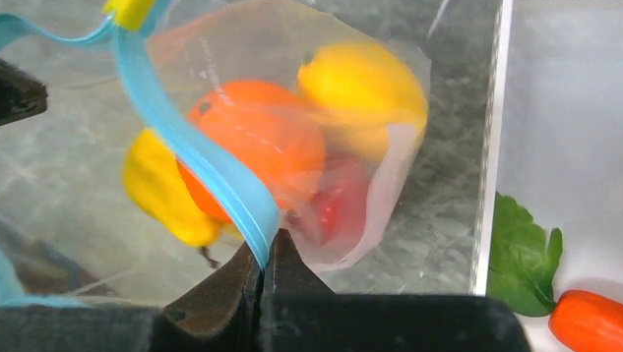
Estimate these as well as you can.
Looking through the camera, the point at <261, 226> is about 0.127 meters away.
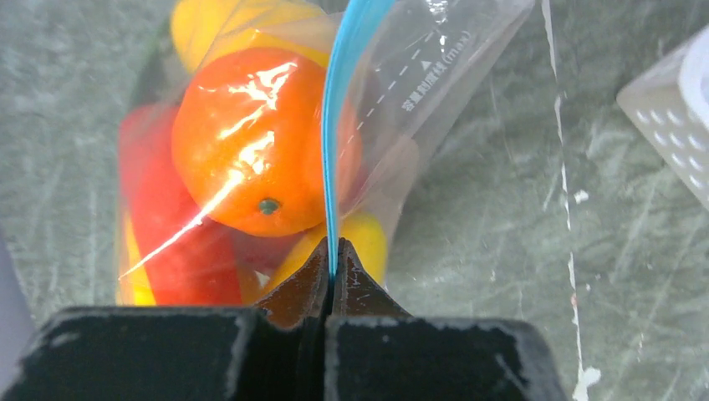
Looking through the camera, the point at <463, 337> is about 0.033 meters away.
